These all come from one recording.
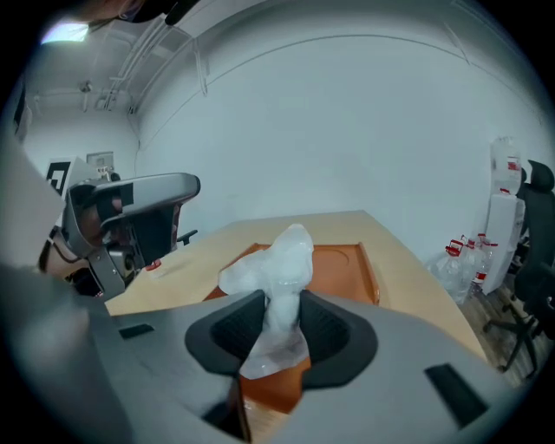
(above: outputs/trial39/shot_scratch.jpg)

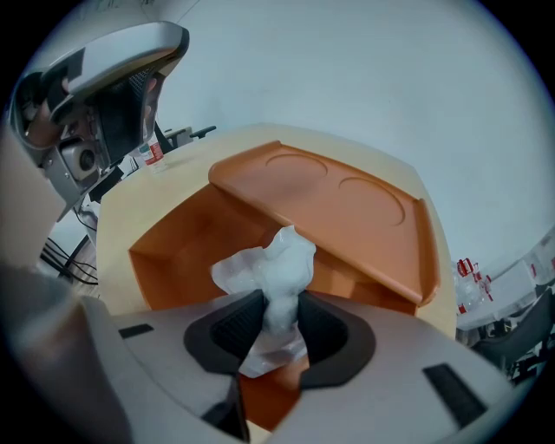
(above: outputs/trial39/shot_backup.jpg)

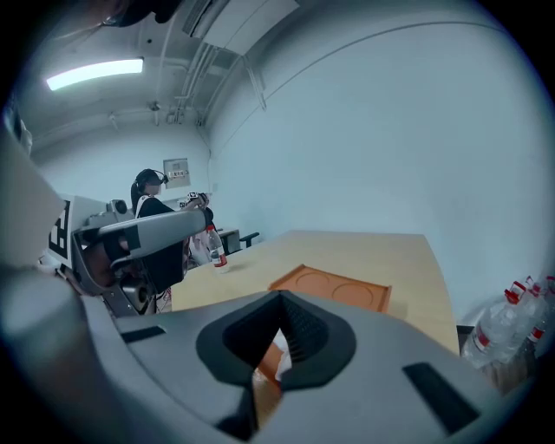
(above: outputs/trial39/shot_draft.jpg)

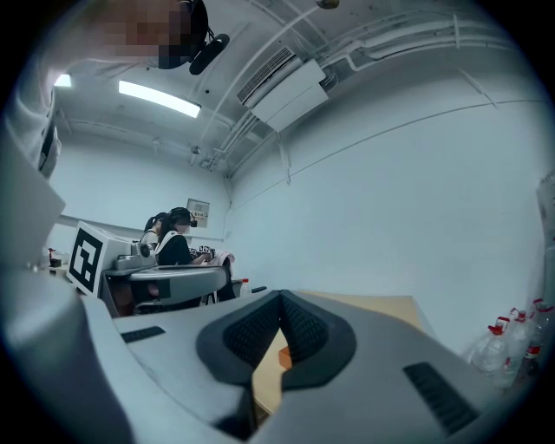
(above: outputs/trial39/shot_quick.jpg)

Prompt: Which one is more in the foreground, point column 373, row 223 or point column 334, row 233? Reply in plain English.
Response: Of point column 373, row 223 and point column 334, row 233, the camera is closer to point column 373, row 223.

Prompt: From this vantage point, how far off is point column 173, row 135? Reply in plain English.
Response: The camera is separated from point column 173, row 135 by 74 inches.

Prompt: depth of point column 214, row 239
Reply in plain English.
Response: The estimated depth of point column 214, row 239 from the camera is 105 inches.

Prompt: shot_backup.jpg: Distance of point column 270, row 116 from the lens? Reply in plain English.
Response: Point column 270, row 116 is at a depth of 31 inches.

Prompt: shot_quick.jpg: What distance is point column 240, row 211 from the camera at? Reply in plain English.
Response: The camera sees point column 240, row 211 at a depth of 100 inches.

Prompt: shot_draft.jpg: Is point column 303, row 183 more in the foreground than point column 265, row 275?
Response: nope

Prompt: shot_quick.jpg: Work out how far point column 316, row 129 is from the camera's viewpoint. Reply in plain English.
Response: By my estimate, point column 316, row 129 is 61 inches from the camera.

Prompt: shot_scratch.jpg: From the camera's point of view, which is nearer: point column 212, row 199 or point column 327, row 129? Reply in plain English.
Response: Of point column 212, row 199 and point column 327, row 129, nearest the camera position is point column 327, row 129.

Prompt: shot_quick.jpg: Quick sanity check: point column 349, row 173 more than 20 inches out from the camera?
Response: yep

